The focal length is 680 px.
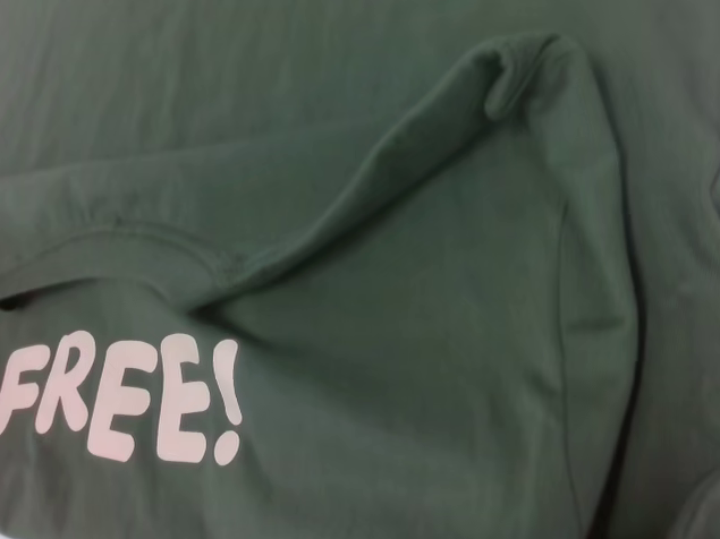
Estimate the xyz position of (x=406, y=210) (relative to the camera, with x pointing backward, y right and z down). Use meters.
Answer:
(-0.263, 0.018, -0.023)

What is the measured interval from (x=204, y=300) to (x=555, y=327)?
0.14 meters

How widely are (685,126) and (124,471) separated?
26.0 cm

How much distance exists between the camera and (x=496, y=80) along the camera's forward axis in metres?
0.23

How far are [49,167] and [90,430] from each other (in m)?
0.17

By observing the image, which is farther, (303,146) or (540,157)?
(303,146)

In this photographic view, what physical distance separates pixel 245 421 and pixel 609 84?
0.18m

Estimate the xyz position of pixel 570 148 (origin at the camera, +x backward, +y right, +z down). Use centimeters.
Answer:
(-23.6, 7.2, -4.1)

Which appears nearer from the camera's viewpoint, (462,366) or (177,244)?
(462,366)

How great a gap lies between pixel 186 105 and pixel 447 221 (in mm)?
177

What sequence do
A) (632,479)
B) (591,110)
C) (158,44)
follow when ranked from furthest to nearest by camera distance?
(158,44) > (591,110) > (632,479)

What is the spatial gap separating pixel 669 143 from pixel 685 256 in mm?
39

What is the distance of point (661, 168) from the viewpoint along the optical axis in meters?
0.22

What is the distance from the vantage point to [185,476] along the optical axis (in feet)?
0.93

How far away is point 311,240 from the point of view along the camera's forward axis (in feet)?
0.84

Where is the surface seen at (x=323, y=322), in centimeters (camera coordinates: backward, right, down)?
(-26.6, -1.4, 2.0)

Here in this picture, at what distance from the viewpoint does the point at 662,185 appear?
22.1 cm

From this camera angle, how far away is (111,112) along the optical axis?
1.296 ft

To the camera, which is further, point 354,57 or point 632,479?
point 354,57

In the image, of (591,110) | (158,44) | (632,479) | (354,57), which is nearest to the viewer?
(632,479)

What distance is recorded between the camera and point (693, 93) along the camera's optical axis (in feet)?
0.74

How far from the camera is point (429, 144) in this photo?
0.788ft

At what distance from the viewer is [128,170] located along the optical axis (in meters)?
0.35
